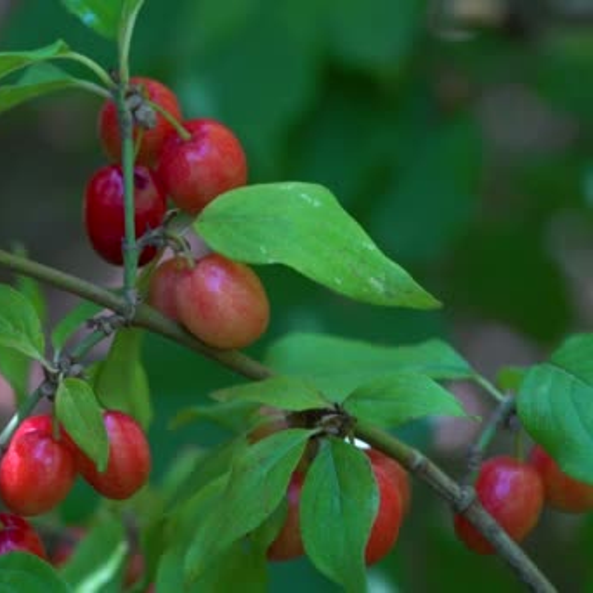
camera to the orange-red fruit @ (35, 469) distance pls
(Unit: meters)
That's 0.331 meters.
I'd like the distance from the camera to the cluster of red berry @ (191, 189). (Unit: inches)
It's about 13.5 inches away.
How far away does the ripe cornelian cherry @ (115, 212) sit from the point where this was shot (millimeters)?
Roughly 346 millimeters from the viewpoint.
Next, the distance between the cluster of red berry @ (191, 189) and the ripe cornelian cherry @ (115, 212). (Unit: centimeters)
roughly 1.3 centimeters
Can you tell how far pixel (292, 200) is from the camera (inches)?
Depth: 12.9 inches.
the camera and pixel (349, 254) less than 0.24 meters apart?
No
